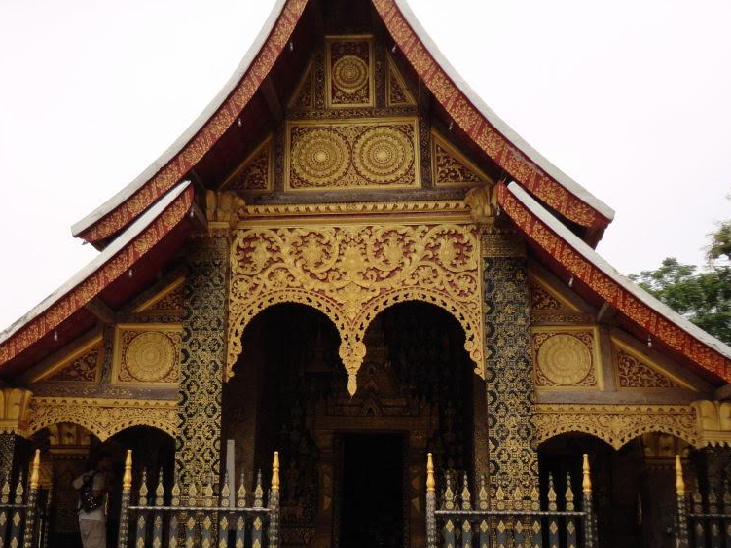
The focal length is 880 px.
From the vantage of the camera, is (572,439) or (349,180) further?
(572,439)

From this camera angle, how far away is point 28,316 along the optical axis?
23.2 feet

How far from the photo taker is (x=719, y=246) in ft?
67.8

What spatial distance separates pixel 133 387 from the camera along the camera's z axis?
782cm

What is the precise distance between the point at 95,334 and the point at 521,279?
3883 mm

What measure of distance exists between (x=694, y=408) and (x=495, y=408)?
5.42 feet

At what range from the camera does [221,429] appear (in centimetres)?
775

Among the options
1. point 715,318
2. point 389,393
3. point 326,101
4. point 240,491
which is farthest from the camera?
point 715,318

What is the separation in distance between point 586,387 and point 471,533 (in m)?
1.68

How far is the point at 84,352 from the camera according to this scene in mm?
7873

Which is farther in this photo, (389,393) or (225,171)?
(389,393)

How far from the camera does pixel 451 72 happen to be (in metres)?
7.72

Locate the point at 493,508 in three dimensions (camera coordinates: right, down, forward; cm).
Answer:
(108, 198, 729)

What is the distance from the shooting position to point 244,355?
912 centimetres

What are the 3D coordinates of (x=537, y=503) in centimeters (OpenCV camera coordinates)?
(142, 189, 713)

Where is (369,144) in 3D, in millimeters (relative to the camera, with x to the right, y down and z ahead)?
(33, -1226, 8493)

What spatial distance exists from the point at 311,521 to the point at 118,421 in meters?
2.98

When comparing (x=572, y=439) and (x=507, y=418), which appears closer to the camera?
(x=507, y=418)

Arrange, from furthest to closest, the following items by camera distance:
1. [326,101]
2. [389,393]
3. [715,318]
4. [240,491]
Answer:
[715,318] > [389,393] > [326,101] > [240,491]

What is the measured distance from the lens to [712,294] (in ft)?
68.8

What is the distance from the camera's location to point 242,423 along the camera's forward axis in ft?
28.8

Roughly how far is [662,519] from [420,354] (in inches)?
127

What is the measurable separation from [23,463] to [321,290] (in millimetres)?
3290
